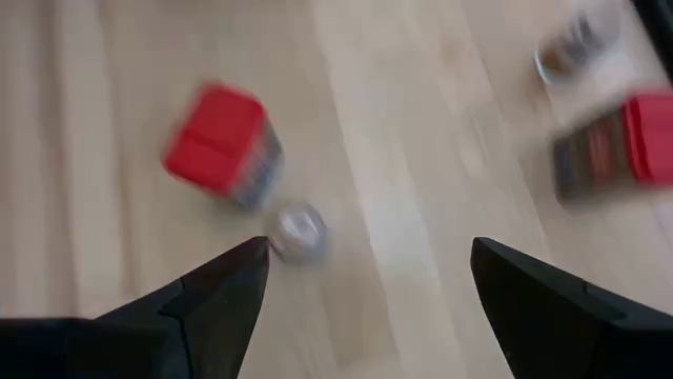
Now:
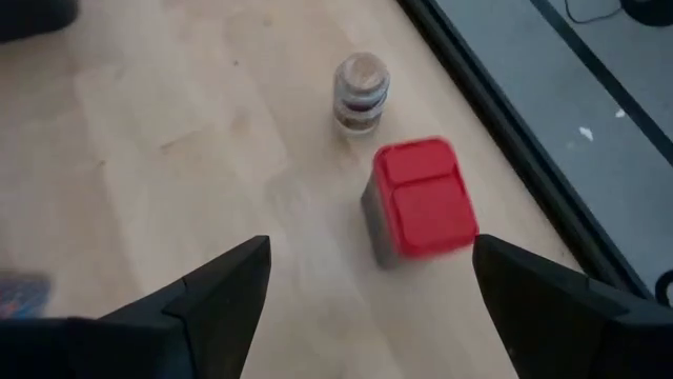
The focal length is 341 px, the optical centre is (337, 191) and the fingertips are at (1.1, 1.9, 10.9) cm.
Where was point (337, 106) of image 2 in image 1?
[554, 50]
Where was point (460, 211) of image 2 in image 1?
out of view
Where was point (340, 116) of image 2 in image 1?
[551, 60]
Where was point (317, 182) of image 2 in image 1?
[512, 118]
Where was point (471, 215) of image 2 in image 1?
out of view
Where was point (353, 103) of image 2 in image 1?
[576, 49]
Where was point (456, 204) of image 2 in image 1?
out of view
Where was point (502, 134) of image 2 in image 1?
out of view
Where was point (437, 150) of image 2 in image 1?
out of view
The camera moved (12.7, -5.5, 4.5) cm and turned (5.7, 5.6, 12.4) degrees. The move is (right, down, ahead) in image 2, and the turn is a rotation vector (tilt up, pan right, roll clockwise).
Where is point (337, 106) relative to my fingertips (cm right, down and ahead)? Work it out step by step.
In image 1: (554, 50)
Lens distortion: small
With the camera's turn undone = (554, 50) rotated by (-5.7, -5.6, -12.4) degrees = (475, 58)
Disparity in x = 475 - 337 = 138 px
Pixels from centre = 475 - 337 = 138 px
Depth = (focal length · move right - pixels from centre · move ahead) / disparity = (341 · 12.7 - 138 · 4.5) / 138 = (4330.7 - 621) / 138 = 3709.7 / 138 = 26.9 cm
Right of the camera = (x - centre x) · depth / focal length = (337 - 337) · 26.9 / 341 = 0.0 cm
Down from the camera = (y - centre y) · depth / focal length = (106 - 191) · 26.9 / 341 = -6.7 cm
Offset = (right, down, depth) - fingertips = (0.0, -6.7, 26.9) - (1.1, 1.9, 10.9) = (-1.1, -8.6, 16.0) cm
Between the fingers? no
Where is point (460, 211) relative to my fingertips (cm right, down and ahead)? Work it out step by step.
In image 1: out of view, so can't triangulate
Estimated depth ≈ 18.3 cm
Right of the camera = (x - centre x) · depth / focal length = (460 - 337) · 18.3 / 341 = 6.6 cm
Down from the camera = (y - centre y) · depth / focal length = (211 - 191) · 18.3 / 341 = 1.1 cm
Offset = (right, down, depth) - fingertips = (6.6, 1.1, 18.3) - (1.1, 1.9, 10.9) = (5.5, -0.8, 7.4) cm
Between the fingers? no
